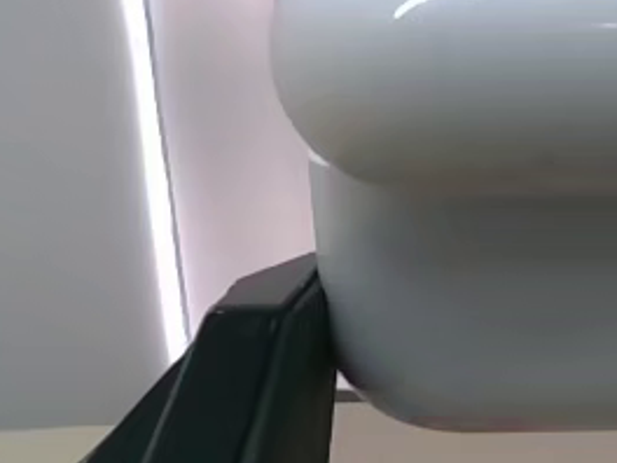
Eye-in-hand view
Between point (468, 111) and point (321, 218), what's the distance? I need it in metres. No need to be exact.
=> Roughly 0.02 metres.
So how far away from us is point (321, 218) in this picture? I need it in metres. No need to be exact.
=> Roughly 0.09 metres.
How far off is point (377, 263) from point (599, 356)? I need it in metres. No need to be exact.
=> Roughly 0.02 metres.
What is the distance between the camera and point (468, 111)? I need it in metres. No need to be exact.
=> Roughly 0.07 metres.
